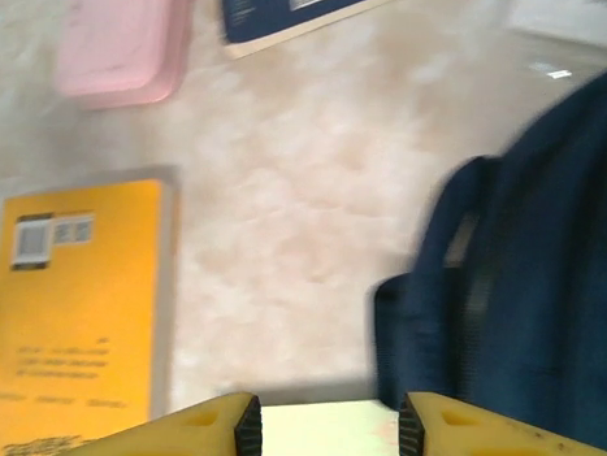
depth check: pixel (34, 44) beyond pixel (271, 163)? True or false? True.
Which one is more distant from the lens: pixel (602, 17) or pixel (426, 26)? The more distant is pixel (426, 26).
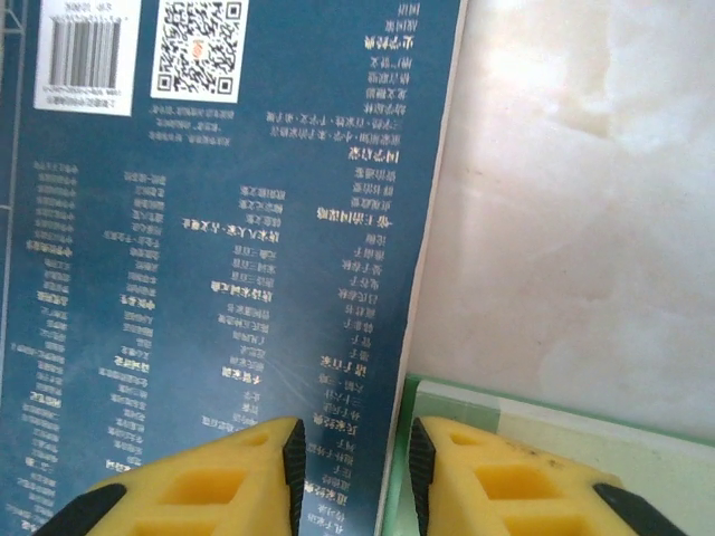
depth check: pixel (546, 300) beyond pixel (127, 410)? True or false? False.
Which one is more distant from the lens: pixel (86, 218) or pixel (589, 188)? The more distant is pixel (86, 218).
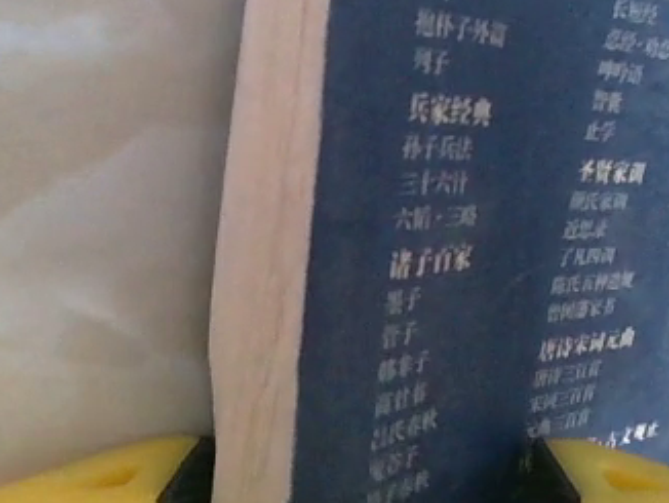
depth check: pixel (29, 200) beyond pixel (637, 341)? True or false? False.
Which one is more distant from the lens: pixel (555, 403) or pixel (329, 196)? The more distant is pixel (555, 403).
